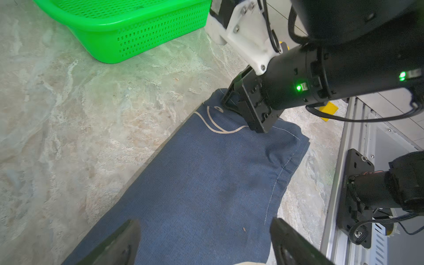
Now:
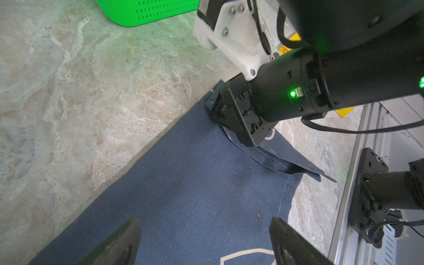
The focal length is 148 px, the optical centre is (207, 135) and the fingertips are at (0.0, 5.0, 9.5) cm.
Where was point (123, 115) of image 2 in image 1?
[112, 147]
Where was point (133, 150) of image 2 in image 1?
[123, 179]
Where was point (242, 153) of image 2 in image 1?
[227, 170]
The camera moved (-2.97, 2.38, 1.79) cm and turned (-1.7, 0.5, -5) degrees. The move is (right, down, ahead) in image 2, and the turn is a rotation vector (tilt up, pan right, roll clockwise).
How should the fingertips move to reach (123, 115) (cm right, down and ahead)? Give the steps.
Same point in image 1: (112, 147)
Lens distortion: small, but non-square pixels can throw off triangulation
Depth ≈ 20.5 cm
Right of the camera ≈ -11.6 cm
Down from the camera ≈ -2.6 cm
From the fingertips = (right, down, depth) − fingertips = (-11.6, -2.6, 20.5) − (0.0, 5.0, 9.5) = (-11.6, -7.6, 11.0) cm
Between the fingers? no
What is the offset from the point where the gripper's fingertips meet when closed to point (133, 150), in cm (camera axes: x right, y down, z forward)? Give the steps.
Same point in image 1: (123, 179)
Lens distortion: small, but non-square pixels can throw off triangulation
Depth ≈ 19.6 cm
Right of the camera ≈ -9.8 cm
Down from the camera ≈ 1.8 cm
From the fingertips = (right, down, depth) − fingertips = (-9.8, 1.8, 19.6) − (0.0, 5.0, 9.5) = (-9.8, -3.2, 10.1) cm
Between the fingers? no
